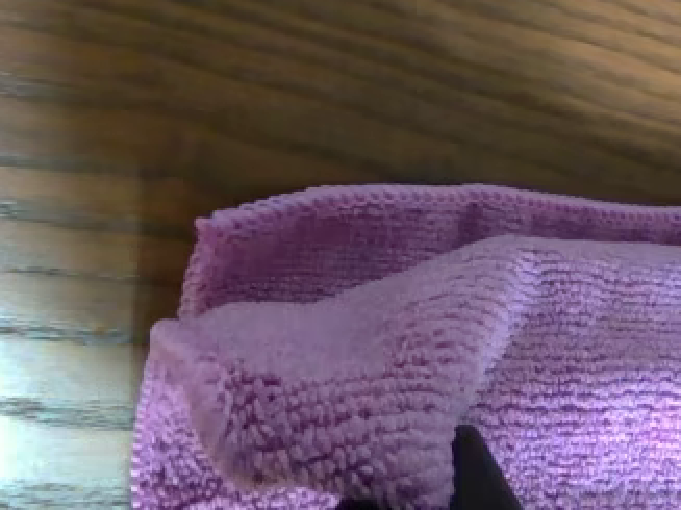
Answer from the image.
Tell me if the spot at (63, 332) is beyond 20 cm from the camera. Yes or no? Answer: No
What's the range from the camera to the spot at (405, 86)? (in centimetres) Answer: Around 14 cm
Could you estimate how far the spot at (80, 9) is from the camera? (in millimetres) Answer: Around 120 mm
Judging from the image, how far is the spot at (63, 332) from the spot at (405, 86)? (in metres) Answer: Around 0.08 m
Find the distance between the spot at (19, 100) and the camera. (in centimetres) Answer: Around 12 cm
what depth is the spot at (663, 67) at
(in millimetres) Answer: Around 160 mm
